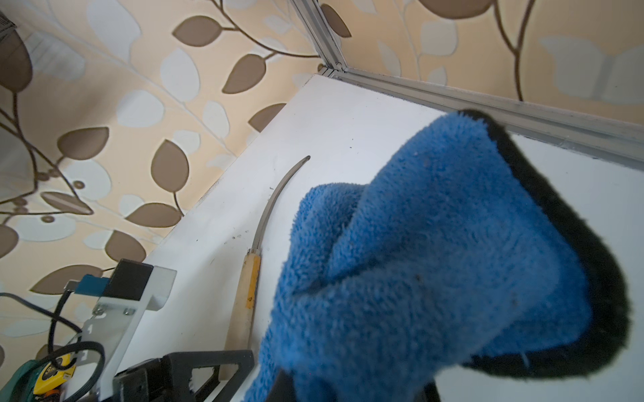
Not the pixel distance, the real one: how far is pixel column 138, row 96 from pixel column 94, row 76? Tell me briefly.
Around 6.1 cm.
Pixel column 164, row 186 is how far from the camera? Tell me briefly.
Roughly 52.0 cm from the viewpoint.
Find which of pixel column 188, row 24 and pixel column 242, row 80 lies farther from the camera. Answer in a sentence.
It would be pixel column 242, row 80.
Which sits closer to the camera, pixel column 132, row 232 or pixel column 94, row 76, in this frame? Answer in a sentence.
Pixel column 94, row 76 is the nearer one.
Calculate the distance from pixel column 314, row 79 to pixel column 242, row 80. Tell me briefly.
16.0 cm
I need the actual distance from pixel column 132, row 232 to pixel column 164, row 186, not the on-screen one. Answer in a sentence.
The distance is about 13.2 cm.
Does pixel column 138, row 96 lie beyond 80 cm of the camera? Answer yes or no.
No.
